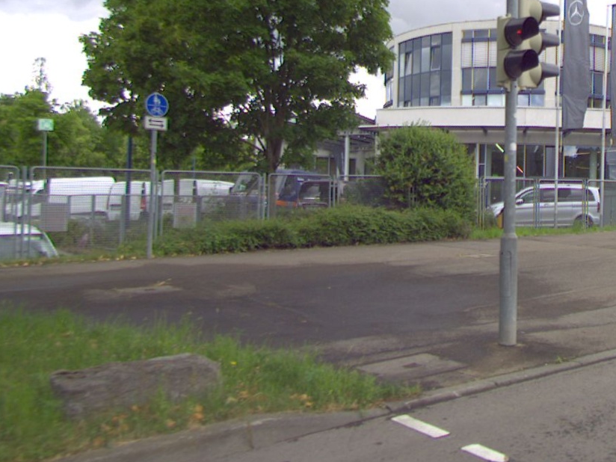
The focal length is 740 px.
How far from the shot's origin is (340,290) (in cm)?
965

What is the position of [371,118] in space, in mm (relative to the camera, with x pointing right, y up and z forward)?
(3583, 6087, 41597)

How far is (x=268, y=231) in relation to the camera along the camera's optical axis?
1568cm

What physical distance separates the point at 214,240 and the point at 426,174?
6.43m

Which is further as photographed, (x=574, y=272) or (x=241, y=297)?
(x=574, y=272)

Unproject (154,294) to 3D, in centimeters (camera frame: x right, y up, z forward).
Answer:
(-183, -74, 959)

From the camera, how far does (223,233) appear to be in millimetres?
15332

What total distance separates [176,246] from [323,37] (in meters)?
6.40

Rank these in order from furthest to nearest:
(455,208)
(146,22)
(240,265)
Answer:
(455,208)
(146,22)
(240,265)

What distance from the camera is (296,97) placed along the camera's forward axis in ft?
65.0

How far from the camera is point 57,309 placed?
8.60m

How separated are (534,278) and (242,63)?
30.4 ft

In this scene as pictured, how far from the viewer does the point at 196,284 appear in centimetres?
1043

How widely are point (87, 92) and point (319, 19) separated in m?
8.87

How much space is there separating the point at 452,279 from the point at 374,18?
8321 millimetres

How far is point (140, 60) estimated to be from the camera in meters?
18.0

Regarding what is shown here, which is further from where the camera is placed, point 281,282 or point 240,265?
point 240,265

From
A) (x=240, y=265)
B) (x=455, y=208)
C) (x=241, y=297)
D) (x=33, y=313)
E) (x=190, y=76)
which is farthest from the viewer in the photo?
(x=455, y=208)

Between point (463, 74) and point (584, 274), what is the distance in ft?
132

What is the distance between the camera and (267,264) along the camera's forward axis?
12.7 metres

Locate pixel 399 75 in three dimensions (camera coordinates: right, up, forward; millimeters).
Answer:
(6767, 11044, 54158)

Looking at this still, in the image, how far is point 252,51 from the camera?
16810mm

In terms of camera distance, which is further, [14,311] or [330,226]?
[330,226]
